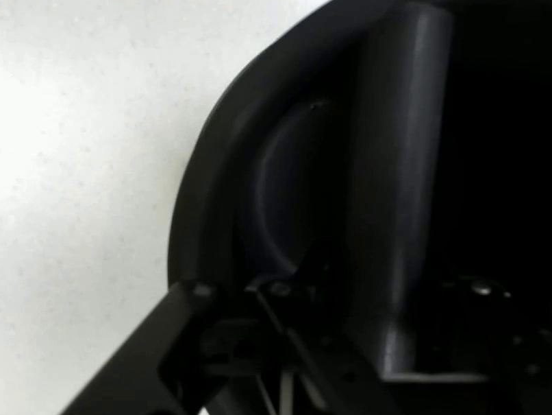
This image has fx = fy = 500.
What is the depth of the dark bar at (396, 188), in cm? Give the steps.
Actual size ≈ 2.1 cm
Edges: (349, 183), (431, 192)
Size in the image = √((431 - 349)² + (192 - 183)²) = 82 px
Distance from the camera = focal length × actual size / size in the image = 500 × 2.1 / 82 = 12.8 cm
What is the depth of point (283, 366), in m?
0.11
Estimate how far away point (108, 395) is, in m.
0.09
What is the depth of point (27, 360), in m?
0.37
